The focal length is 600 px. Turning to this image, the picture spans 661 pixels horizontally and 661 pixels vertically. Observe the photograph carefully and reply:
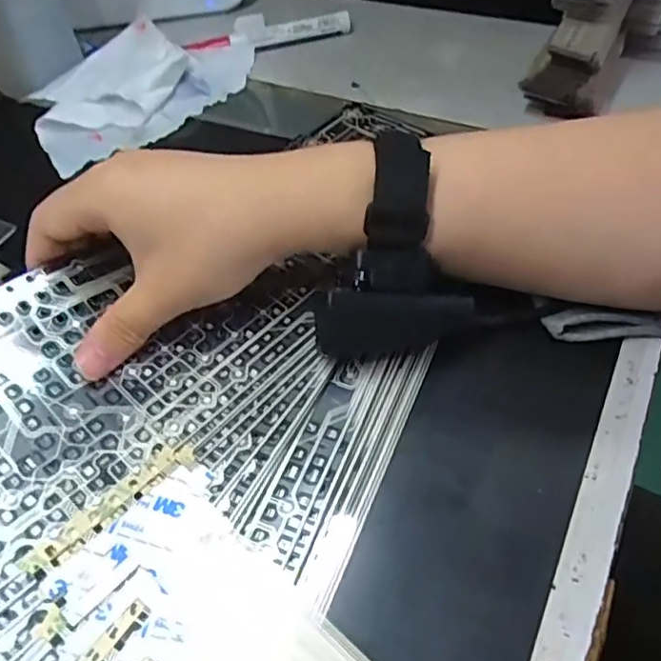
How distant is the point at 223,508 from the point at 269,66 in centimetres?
36.7

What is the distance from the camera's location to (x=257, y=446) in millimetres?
256

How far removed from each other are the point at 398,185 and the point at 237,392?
116 millimetres

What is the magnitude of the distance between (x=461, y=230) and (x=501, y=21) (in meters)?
0.336

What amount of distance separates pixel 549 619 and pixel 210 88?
1.357 ft

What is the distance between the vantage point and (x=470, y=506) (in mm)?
242

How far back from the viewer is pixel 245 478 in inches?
9.75

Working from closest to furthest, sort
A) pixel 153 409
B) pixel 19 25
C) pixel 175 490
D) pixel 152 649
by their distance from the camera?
pixel 152 649 < pixel 175 490 < pixel 153 409 < pixel 19 25

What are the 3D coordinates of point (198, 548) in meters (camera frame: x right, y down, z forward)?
(-0.051, 0.084, 0.228)

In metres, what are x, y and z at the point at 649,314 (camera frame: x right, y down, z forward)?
(0.151, -0.007, 0.284)

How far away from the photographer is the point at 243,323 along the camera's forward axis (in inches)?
11.72

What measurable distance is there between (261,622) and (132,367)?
0.433 feet

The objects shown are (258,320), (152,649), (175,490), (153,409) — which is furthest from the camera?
(258,320)

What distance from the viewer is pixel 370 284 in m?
0.260

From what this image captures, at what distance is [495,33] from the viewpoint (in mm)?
503

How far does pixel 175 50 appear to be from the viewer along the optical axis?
44.3 cm

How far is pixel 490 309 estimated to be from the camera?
0.955 feet

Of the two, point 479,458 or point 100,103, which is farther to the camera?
point 100,103

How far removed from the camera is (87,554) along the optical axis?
22.6 cm

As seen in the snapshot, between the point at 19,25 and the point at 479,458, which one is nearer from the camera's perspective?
the point at 479,458

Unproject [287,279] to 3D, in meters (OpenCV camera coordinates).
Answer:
(-0.023, -0.027, 0.314)

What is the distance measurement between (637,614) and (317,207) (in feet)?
1.197

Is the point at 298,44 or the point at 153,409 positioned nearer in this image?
the point at 153,409
